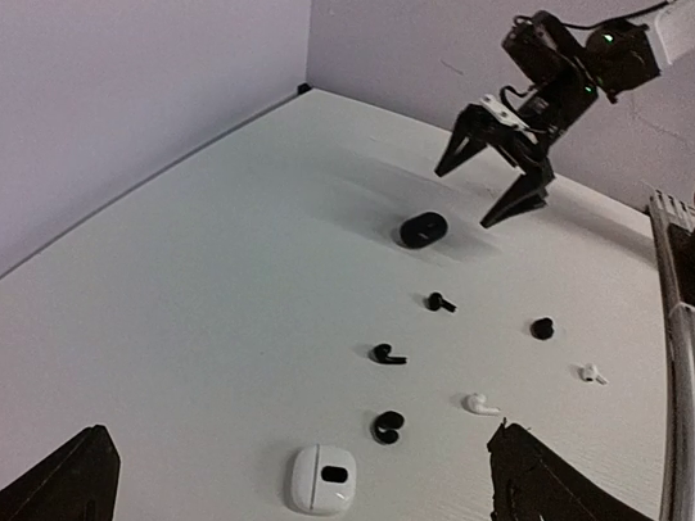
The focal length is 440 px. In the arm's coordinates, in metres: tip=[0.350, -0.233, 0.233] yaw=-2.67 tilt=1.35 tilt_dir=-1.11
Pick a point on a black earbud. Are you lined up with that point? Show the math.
Black earbud: at (388, 422)
Spot straight below the gripper: below the image
Gap right in the image ≈ 0.081 m
Gap up in the image ≈ 0.124 m
Image right, in the arm's axes = (cos(yaw), sin(yaw)) = (cos(-2.67), sin(-2.67)) = (-0.891, -0.454)
Image up, in the arm's axes = (-sin(yaw), cos(yaw)) = (0.454, -0.891)
Move = gap right * image right + gap up * image up = 0.081 * (-0.891, -0.454) + 0.124 * (0.454, -0.891) = (-0.016, -0.147) m
Goal = tip + move = (0.350, -0.233) + (-0.016, -0.147) = (0.334, -0.380) m
Length of the move = sqrt((-0.016)^2 + (-0.147)^2) = 0.148 m
Lined up (within 0.02 m)? 0.148 >= 0.02, so no
